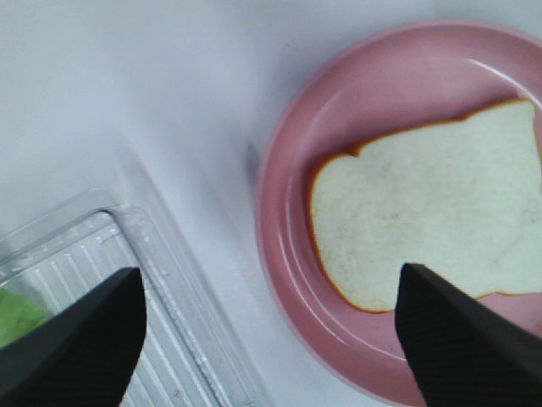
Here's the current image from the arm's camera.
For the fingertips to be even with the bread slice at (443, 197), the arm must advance 11 centimeters.
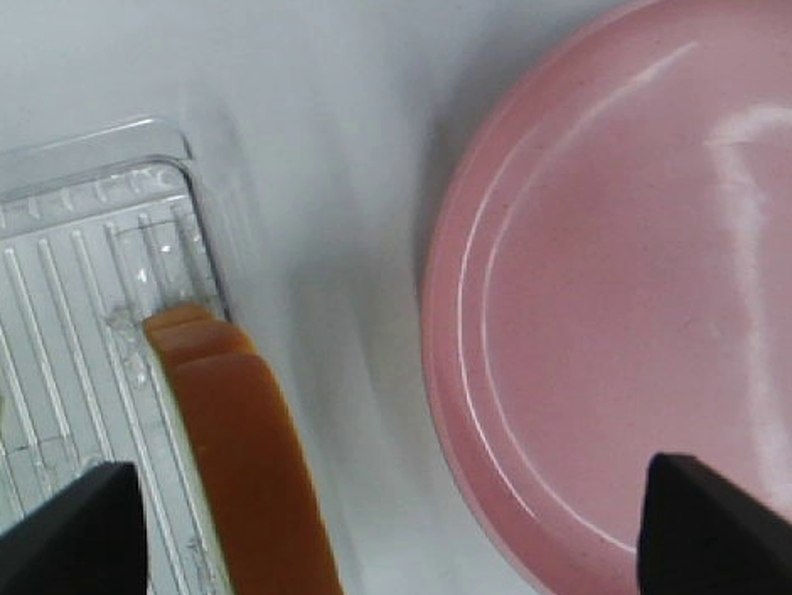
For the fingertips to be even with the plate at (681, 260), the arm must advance 16 centimeters.
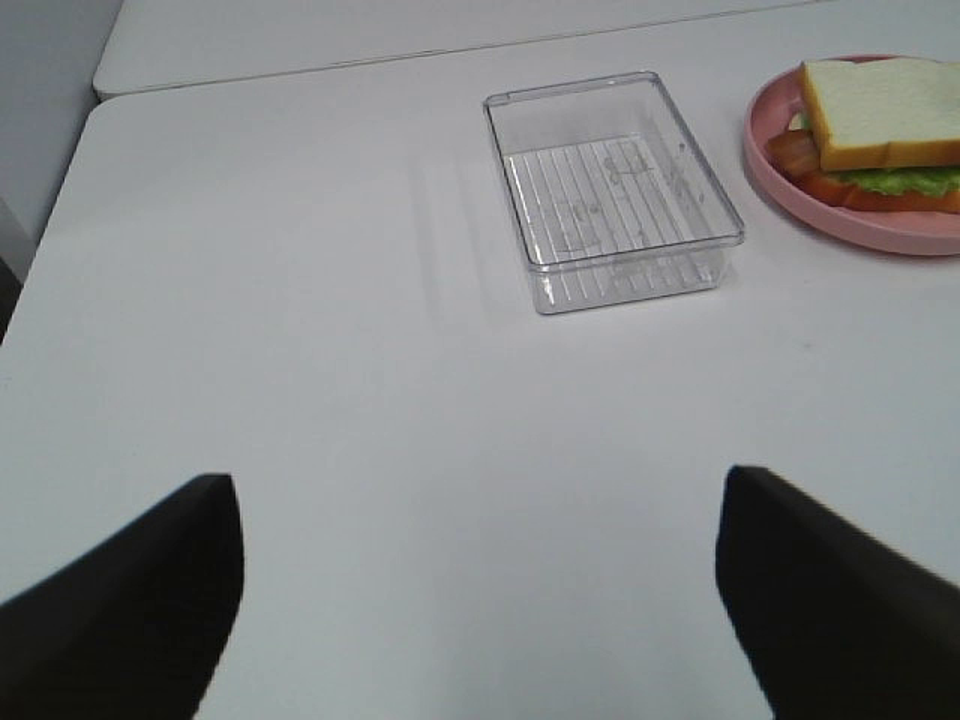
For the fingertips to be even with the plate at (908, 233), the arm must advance 35 centimeters.
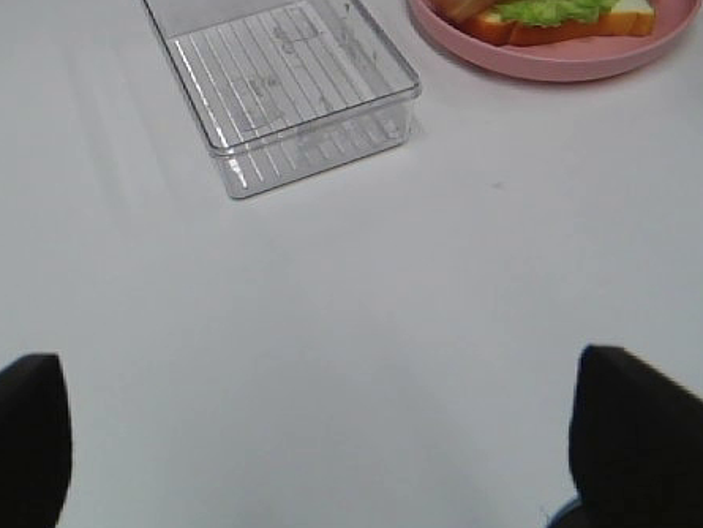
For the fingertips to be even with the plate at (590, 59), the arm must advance 40 centimeters.
